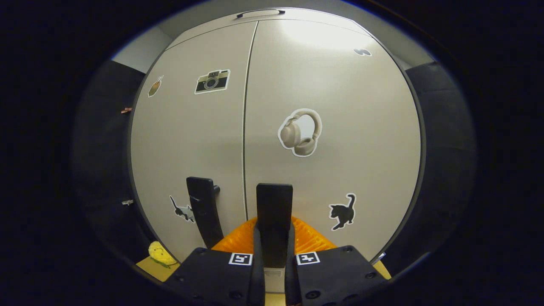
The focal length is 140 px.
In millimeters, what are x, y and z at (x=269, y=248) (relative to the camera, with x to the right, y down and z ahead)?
(-4, 98, 101)

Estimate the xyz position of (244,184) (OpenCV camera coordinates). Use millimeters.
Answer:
(-30, 34, 138)

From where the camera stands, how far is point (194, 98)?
0.14m

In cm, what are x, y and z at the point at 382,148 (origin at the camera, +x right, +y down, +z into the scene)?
(12.5, -1.0, 11.9)

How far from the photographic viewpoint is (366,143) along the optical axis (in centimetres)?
12.1

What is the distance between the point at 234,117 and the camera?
13.3cm

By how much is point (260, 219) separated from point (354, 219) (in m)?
0.12

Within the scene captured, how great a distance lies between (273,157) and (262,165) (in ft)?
0.05

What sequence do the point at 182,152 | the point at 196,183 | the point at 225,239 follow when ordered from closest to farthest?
the point at 225,239, the point at 196,183, the point at 182,152

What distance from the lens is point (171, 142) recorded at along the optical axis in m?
0.14

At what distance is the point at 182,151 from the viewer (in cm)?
14.2

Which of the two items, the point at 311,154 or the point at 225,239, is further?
the point at 311,154

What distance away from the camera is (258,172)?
0.14m

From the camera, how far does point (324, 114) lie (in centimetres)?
12.4

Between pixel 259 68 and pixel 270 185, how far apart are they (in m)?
0.14

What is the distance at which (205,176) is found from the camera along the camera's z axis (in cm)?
14.2

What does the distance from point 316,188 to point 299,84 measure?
125mm

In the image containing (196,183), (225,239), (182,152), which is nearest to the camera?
(225,239)

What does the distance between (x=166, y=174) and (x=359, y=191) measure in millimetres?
248

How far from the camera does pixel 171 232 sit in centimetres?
16.3

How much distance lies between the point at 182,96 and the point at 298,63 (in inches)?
6.08

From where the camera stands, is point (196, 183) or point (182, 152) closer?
point (196, 183)
